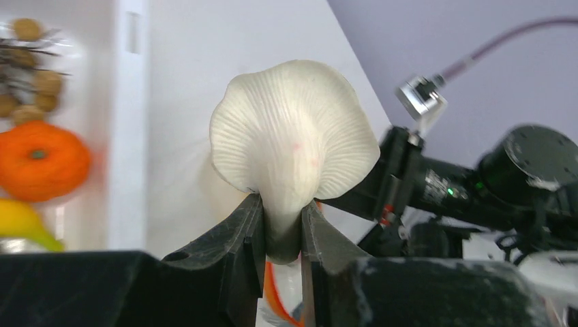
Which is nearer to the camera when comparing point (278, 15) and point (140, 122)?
point (140, 122)

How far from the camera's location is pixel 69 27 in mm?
324

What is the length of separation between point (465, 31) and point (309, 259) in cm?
66.7

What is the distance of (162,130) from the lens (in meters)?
0.371

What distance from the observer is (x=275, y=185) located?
0.125 m

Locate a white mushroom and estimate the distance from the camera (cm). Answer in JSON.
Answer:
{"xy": [293, 130], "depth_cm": 12.7}

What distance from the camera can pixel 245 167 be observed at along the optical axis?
0.438 feet

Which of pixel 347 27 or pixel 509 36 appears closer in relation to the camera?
pixel 509 36

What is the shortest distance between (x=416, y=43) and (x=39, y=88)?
24.76 inches

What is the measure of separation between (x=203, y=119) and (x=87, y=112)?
0.134m

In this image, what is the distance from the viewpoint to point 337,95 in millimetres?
135

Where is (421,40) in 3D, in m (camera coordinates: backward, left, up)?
(-0.606, -0.265, 0.261)

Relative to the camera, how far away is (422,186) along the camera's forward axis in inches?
11.48

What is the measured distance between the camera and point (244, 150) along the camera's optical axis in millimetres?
132

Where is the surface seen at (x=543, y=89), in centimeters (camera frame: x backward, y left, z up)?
(-52.5, -45.0, 13.9)

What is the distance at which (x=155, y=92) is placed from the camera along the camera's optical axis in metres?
0.381

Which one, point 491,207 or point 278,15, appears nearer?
point 491,207

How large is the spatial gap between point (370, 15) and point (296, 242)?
0.689 metres
